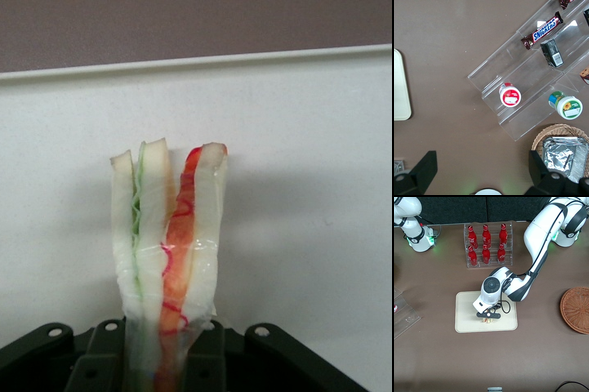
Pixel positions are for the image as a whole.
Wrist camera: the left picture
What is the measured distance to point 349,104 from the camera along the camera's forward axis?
201mm

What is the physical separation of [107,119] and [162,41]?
0.183 ft

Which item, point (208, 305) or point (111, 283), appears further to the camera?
point (111, 283)

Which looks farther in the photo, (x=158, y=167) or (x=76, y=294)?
(x=76, y=294)

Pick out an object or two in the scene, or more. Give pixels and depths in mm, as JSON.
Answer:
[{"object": "sandwich", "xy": [170, 237], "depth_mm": 116}]

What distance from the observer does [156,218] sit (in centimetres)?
11.9

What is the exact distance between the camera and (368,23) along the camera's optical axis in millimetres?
196

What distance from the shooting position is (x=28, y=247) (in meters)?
0.193

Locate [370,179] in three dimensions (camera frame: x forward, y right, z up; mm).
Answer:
(210, 116, 11)

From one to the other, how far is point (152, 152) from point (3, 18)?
0.128 m

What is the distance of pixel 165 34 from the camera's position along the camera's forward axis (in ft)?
0.606

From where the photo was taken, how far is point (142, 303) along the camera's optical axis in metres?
0.111

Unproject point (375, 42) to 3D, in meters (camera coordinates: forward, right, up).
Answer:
(0.198, 0.111, 0.095)

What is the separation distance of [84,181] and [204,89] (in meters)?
0.091

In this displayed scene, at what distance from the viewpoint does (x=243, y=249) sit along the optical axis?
0.683 ft

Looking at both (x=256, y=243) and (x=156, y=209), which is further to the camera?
(x=256, y=243)

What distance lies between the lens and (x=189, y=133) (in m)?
0.194

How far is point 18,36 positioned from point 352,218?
23.3 centimetres
